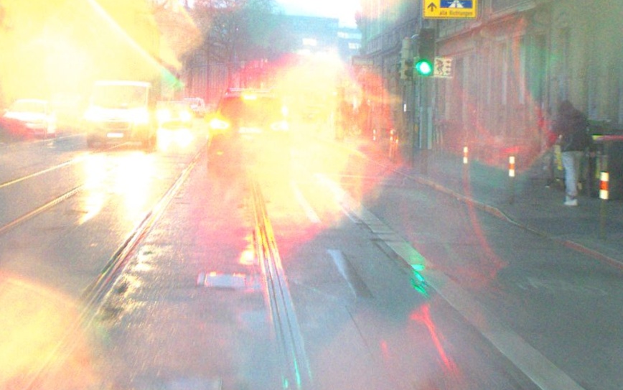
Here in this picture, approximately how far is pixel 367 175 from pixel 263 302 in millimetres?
17511

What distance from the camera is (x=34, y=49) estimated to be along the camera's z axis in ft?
230

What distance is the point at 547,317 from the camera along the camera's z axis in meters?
9.02

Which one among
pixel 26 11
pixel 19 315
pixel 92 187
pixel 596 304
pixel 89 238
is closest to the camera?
pixel 19 315

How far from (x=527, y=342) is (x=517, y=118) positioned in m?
22.1

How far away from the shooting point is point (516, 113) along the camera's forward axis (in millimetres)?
28938

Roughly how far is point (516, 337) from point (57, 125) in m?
41.6

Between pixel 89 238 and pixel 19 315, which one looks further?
pixel 89 238

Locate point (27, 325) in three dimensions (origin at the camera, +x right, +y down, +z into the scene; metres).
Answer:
(-1.95, 0.84, 7.96)

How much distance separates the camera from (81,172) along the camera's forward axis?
2431cm

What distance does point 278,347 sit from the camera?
7.52 metres

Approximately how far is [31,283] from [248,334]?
2476 mm

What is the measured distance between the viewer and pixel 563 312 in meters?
9.36

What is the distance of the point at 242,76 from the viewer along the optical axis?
24474 millimetres

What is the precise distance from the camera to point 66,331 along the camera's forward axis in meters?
7.72

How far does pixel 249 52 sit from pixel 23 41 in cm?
4865

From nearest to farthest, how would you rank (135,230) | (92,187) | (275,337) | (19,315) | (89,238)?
(275,337)
(19,315)
(89,238)
(135,230)
(92,187)

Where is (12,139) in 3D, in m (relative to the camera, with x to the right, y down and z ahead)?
(-10.12, -1.77, 38.94)

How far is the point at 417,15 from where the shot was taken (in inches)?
1127

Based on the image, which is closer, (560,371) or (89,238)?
(560,371)

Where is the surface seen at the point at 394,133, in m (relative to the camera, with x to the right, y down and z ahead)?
(2.55, -1.78, 35.67)

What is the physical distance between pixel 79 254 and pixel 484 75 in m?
23.7

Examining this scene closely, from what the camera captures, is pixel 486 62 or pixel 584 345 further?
pixel 486 62
